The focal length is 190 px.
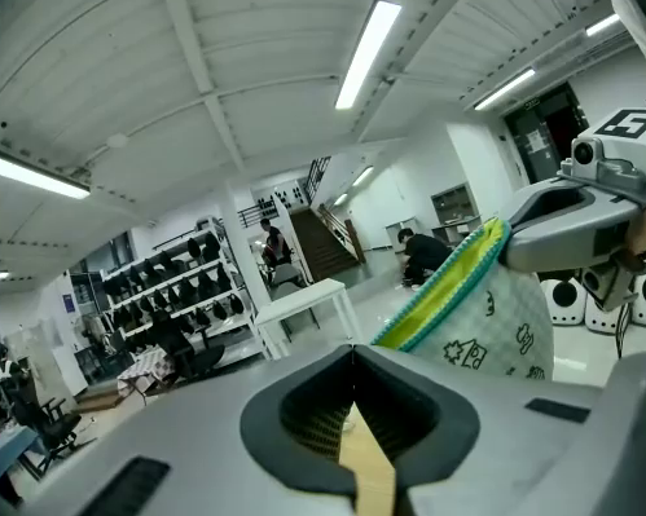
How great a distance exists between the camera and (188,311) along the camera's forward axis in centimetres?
228.8

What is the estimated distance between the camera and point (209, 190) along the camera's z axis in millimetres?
2857

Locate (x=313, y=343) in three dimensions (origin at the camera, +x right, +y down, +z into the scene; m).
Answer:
(-0.136, 1.123, 2.476)

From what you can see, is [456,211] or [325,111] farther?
[456,211]

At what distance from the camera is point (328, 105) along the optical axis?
2.226 meters

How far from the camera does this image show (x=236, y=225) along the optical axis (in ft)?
9.477

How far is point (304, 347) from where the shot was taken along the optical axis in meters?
2.440

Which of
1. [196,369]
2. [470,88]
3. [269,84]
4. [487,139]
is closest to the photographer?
[269,84]

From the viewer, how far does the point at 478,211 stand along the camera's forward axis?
256.2 cm

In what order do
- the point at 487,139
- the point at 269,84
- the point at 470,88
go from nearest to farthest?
the point at 269,84 → the point at 470,88 → the point at 487,139

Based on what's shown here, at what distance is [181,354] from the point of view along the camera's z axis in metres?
1.802

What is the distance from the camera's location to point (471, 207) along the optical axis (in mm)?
2632

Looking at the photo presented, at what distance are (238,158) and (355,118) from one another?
190.1cm

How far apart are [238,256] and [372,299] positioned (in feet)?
7.325

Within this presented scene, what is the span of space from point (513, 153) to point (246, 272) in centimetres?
597.3

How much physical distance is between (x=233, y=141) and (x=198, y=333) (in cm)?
248.6

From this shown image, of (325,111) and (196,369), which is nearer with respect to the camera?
(196,369)

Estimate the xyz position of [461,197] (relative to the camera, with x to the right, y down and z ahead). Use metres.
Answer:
(2.374, -1.061, 2.774)

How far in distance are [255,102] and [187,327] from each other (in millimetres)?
2864

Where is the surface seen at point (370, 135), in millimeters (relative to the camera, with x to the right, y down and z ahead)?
(858, -2356, 3252)

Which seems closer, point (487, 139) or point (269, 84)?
point (269, 84)

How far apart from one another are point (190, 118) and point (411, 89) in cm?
290.5

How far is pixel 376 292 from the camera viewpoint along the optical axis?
11.041ft
